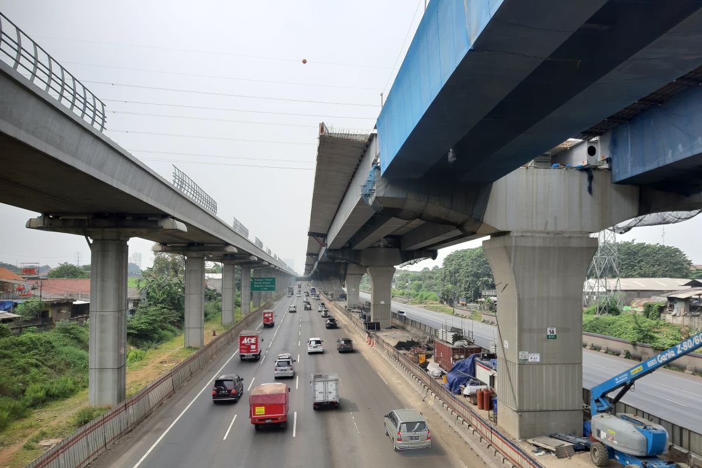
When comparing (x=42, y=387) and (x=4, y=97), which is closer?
(x=4, y=97)

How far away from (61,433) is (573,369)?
2246 cm

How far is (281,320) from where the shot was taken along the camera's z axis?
72688 mm

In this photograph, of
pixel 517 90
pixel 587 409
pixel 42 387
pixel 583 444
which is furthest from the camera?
pixel 42 387

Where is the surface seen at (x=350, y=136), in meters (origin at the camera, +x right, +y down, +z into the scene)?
(-0.01, -4.63, 20.20)

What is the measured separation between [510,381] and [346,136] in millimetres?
13172

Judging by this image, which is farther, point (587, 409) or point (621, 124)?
point (587, 409)

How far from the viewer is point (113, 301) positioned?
77.5 ft

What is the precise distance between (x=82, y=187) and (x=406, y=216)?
13765mm

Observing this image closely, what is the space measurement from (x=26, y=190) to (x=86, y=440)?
31.8 ft

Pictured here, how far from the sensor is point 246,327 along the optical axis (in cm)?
5969

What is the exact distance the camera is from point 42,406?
23.4 metres

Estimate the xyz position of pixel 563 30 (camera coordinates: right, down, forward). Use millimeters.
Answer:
(3482, -3338, 6996)

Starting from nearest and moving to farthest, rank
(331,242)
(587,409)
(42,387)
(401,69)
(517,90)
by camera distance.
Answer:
(517,90), (401,69), (587,409), (42,387), (331,242)

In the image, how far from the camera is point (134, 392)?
2555 centimetres

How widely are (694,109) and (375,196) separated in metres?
11.1

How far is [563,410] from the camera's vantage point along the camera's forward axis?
18.0 metres

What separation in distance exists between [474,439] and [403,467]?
365 centimetres

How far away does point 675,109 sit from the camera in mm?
13609

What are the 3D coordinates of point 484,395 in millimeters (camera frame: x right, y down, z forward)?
(6697, 8140, 21500)

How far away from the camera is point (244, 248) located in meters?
55.2

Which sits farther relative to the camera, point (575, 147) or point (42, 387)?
point (42, 387)

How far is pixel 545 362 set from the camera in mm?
18078
